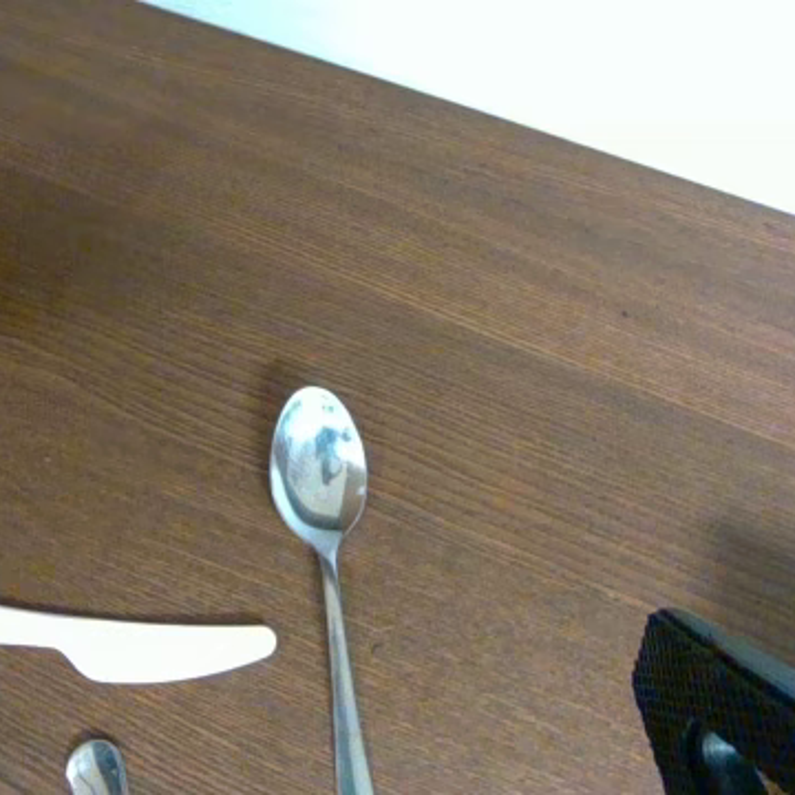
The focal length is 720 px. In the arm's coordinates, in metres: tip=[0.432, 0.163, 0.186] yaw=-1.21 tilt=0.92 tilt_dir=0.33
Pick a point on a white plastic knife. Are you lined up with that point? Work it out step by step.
White plastic knife: at (122, 652)
Going straight down, the gripper lands at: (272, 721)
Error right in the picture ≈ -0.059 m
Error up in the picture ≈ 0.023 m
Picture right, in the arm's axes = (cos(yaw), sin(yaw)) = (cos(-1.21), sin(-1.21)) = (0.353, -0.936)
Picture up, in the arm's axes = (-sin(yaw), cos(yaw)) = (0.936, 0.353)
Move = error right * picture right + error up * picture up = -0.059 * (0.353, -0.936) + 0.023 * (0.936, 0.353) = (0.001, 0.063) m
New position = tip + move = (0.432, 0.163) + (0.001, 0.063) = (0.433, 0.226) m
Length of the move = sqrt(0.001^2 + 0.063^2) = 0.063 m
Lined up (within 0.02 m)? 0.063 >= 0.02, so no
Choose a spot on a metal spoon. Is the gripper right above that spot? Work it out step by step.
Metal spoon: at (319, 460)
Going straight down, the gripper lands at: (272, 721)
Error right in the picture ≈ 0.016 m
Error up in the picture ≈ 0.098 m
Picture right, in the arm's axes = (cos(yaw), sin(yaw)) = (cos(-1.21), sin(-1.21)) = (0.353, -0.936)
Picture up, in the arm's axes = (-sin(yaw), cos(yaw)) = (0.936, 0.353)
Move = error right * picture right + error up * picture up = 0.016 * (0.353, -0.936) + 0.098 * (0.936, 0.353) = (0.097, 0.020) m
New position = tip + move = (0.432, 0.163) + (0.097, 0.020) = (0.529, 0.183) m
Length of the move = sqrt(0.097^2 + 0.020^2) = 0.099 m
Lined up (within 0.02 m)? 0.099 >= 0.02, so no
